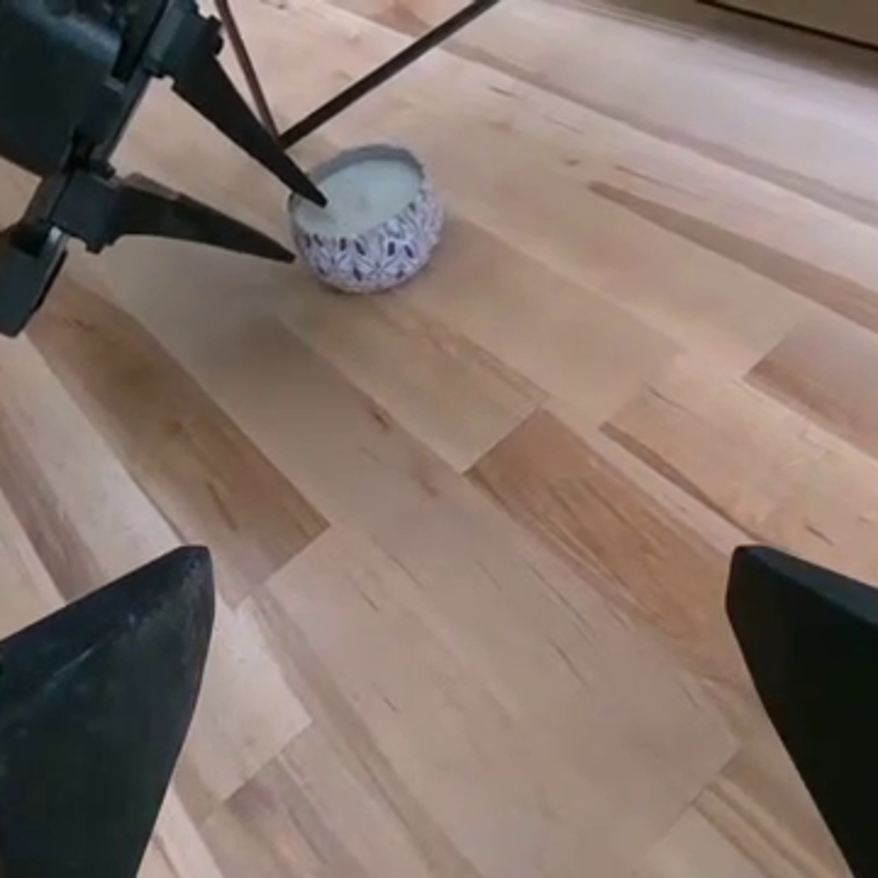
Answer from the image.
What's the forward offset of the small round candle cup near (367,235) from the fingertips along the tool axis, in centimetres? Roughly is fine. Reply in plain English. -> Along the gripper's pointing direction, the small round candle cup near (367,235) lies ahead of the fingertips by 22 centimetres.
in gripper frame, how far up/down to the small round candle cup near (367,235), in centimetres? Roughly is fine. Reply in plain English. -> The up/down move of the end effector in its own frame that lines it up with the small round candle cup near (367,235) is 2 centimetres up.
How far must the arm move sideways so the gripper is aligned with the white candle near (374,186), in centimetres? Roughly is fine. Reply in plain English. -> In the left-right direction, the white candle near (374,186) is displaced from the claw by 3 centimetres to the left.
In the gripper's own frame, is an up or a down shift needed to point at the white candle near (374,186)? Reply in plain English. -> For pointing at the white candle near (374,186), the required vertical shift in the end effector's frame is up.
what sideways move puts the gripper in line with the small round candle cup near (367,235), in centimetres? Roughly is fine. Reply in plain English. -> Measured left/right from the fingertips, the small round candle cup near (367,235) sits 3 centimetres to the left.
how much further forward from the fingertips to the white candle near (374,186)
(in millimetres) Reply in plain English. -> The white candle near (374,186) lies ahead of the gripper tips, along the gripper axis, by 248 millimetres.
